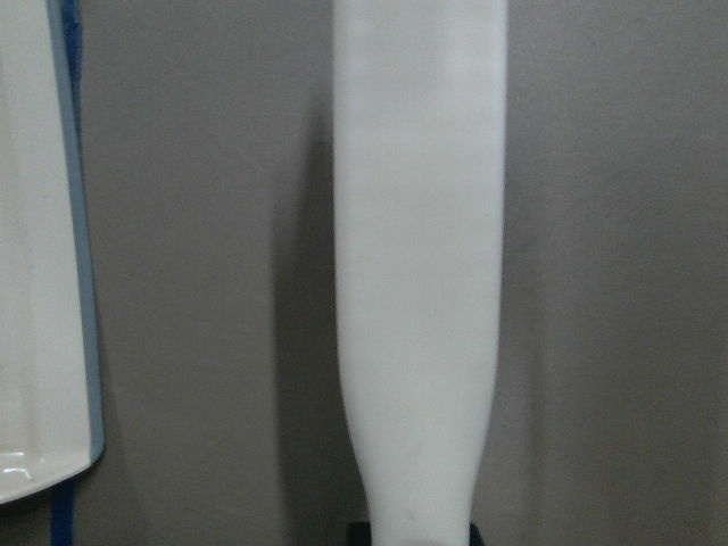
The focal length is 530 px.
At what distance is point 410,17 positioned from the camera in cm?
11.0

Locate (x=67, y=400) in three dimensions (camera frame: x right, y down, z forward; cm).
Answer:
(-12.6, 5.5, 22.1)

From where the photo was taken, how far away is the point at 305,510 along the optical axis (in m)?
0.222

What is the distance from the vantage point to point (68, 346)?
0.221m

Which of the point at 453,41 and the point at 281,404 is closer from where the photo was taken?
the point at 453,41

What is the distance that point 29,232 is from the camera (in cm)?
22.0

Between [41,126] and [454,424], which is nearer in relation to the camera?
[454,424]

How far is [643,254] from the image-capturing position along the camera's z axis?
0.718 feet

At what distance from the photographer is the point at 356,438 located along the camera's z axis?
0.124 metres

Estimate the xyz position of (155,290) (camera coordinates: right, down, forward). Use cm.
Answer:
(-8.8, 0.8, 22.1)

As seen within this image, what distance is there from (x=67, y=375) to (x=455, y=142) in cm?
19.5

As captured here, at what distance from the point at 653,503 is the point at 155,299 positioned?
0.227m

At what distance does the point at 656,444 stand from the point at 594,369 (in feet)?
0.136

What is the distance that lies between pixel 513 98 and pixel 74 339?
0.687ft

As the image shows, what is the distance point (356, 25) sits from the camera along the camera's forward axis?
0.110 metres

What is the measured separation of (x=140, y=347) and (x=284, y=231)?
0.257ft

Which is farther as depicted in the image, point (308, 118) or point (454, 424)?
point (308, 118)

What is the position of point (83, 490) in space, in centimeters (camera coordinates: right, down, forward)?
(-12.0, 9.3, 22.3)

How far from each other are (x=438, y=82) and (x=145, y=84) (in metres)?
0.157

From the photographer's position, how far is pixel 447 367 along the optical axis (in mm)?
116

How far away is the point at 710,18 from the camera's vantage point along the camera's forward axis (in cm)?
21.6
